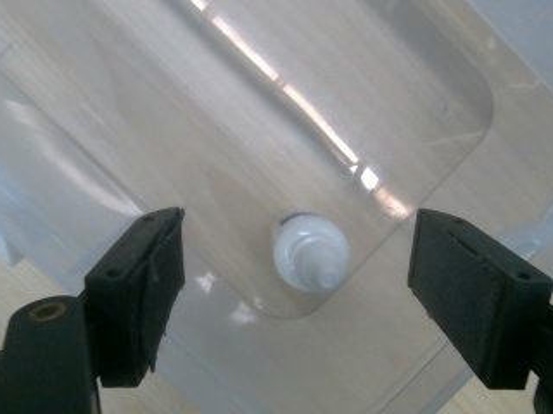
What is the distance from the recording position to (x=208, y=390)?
21.1 cm

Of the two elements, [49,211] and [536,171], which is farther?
[536,171]

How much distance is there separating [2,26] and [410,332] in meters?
0.274

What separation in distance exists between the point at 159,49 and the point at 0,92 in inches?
3.37

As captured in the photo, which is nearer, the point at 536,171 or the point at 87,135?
the point at 87,135

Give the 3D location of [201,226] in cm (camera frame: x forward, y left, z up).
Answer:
(20.3, 4.1, -1.1)

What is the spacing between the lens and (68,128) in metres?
0.193

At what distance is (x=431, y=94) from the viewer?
0.208 m

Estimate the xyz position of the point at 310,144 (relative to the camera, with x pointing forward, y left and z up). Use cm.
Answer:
(20.5, -1.8, 3.4)

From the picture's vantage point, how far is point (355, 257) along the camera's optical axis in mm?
212

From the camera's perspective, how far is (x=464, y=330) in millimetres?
82

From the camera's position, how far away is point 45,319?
0.061 m

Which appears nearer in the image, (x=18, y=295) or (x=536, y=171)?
(x=18, y=295)

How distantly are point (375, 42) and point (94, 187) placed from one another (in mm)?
170

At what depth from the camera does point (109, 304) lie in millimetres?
67

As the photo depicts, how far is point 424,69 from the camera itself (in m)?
0.207

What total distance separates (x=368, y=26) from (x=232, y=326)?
180 mm
